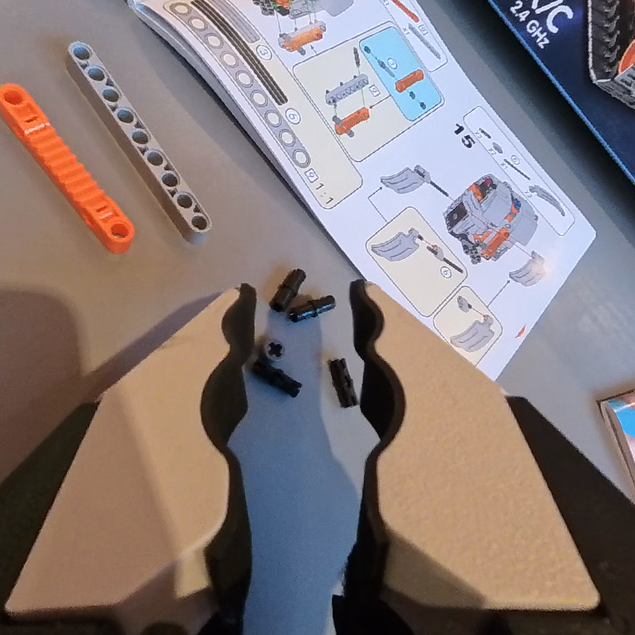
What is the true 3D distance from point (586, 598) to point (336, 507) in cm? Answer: 10.6
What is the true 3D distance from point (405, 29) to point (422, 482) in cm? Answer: 22.7
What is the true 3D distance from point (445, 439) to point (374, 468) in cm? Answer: 1.3
